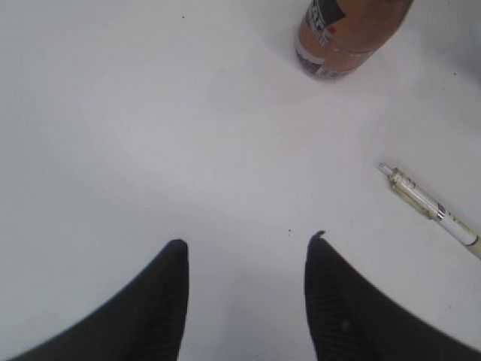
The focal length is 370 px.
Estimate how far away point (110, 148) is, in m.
0.282
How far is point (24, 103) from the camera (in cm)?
27.9
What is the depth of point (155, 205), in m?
0.281
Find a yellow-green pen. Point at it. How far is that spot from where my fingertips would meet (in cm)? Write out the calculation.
Where the fingertips would meet: at (247, 265), depth: about 12.0 cm
Yellow-green pen: at (430, 210), depth: about 29.4 cm
Forward = object depth - fingertip depth = 29.4 - 12.0 = 17.4 cm
Right of the fingertips: about 14.7 cm
Down from the fingertips: about 0.1 cm
Straight-line distance = sqrt(forward^2 + right^2 + down^2) = sqrt(17.4^2 + 14.7^2 + 0.1^2) = 22.8 cm
